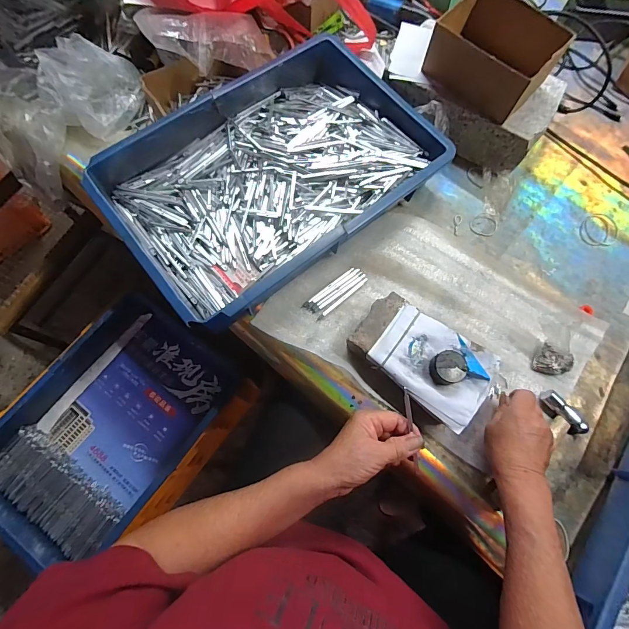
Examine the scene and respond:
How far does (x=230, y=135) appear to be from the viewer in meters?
0.53

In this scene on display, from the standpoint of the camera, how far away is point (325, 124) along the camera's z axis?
0.54 m

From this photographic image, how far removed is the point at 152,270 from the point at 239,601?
336mm

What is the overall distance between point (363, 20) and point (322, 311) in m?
0.47

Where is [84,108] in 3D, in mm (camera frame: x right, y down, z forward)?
(-341, -305, 534)

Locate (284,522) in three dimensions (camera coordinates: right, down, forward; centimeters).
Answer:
(-2.9, 20.0, 34.5)

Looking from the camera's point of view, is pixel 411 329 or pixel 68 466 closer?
pixel 411 329

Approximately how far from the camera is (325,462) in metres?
0.35

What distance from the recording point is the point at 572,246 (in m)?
0.53

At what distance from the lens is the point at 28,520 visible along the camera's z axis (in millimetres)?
577

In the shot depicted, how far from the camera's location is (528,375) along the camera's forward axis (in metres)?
0.47

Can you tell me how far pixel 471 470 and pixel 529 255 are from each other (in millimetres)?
319

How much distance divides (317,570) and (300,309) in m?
0.29

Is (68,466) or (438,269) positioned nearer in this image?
(438,269)

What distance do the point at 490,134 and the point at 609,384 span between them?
380mm

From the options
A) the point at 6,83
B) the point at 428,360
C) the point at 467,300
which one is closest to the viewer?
the point at 428,360

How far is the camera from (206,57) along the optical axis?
51.5 cm

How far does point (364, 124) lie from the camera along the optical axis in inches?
21.36

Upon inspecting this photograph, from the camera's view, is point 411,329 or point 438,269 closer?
point 411,329

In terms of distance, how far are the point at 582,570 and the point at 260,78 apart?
737mm

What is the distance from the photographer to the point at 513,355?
1.569ft

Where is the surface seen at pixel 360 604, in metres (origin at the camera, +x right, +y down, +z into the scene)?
(0.038, 0.238, 0.296)

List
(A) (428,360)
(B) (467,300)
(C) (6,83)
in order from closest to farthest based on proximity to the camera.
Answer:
(A) (428,360), (B) (467,300), (C) (6,83)
